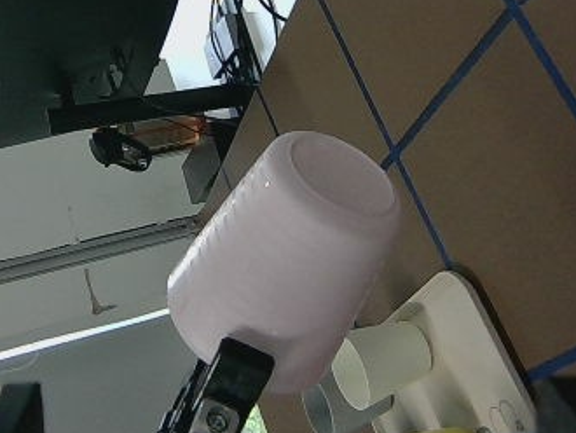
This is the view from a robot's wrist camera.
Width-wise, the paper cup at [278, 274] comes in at 7 centimeters.
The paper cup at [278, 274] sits 30 centimeters from the camera.
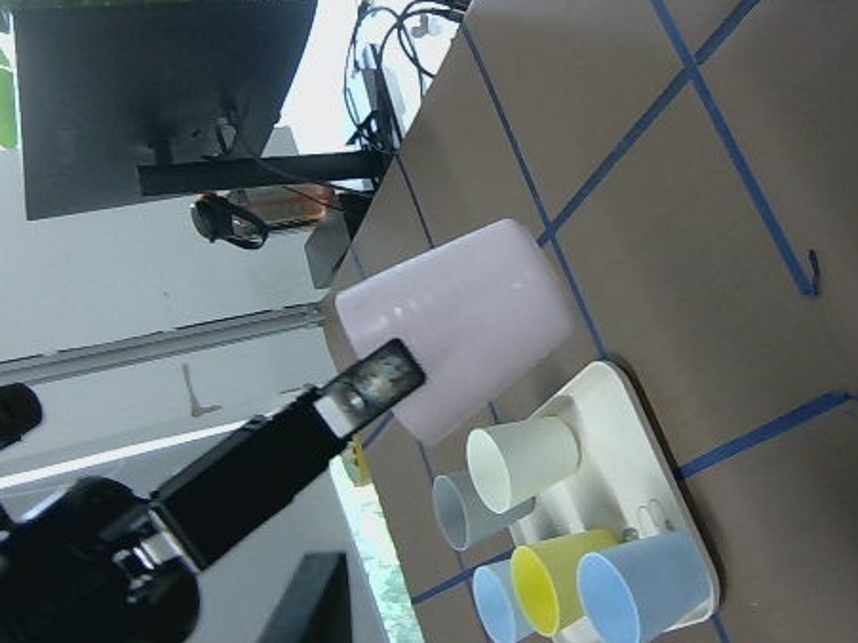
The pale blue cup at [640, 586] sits 65 centimeters from the camera.
